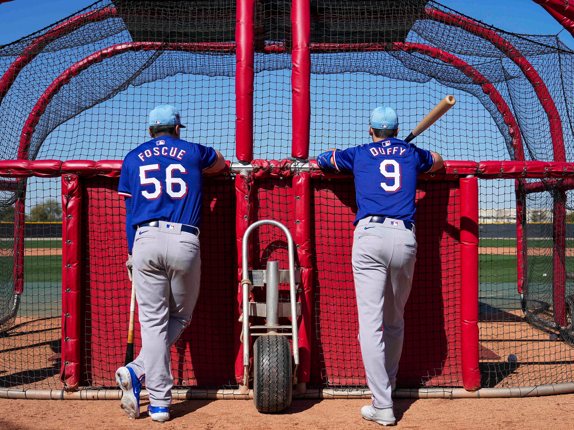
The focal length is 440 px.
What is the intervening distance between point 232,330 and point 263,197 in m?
1.19

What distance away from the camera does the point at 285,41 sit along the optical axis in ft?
15.7

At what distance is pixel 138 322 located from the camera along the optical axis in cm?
386

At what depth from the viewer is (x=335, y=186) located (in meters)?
3.86

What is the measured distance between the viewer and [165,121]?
3.40 meters

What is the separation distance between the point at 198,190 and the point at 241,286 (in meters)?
0.91

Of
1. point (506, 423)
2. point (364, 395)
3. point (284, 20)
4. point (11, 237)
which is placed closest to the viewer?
point (506, 423)

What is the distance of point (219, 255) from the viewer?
12.8 feet

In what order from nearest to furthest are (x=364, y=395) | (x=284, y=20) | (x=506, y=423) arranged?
(x=506, y=423) < (x=364, y=395) < (x=284, y=20)

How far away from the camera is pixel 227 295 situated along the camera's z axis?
12.7 feet

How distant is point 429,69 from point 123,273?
4.91m

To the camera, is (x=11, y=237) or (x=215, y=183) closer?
(x=215, y=183)

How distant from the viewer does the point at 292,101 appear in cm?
376

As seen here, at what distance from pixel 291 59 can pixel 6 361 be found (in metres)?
4.31

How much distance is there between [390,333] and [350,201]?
3.78 ft

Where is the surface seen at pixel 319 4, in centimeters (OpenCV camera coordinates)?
(39, -250, 525)

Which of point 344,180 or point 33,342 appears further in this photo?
point 33,342

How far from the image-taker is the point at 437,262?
155 inches

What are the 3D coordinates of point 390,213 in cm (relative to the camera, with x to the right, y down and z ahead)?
(76, -1, 326)

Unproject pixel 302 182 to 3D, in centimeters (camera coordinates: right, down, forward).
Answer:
(13, -28, 371)

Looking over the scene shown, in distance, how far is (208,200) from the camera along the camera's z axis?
3.83 meters

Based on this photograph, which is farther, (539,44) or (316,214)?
(539,44)

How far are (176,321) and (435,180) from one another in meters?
2.48
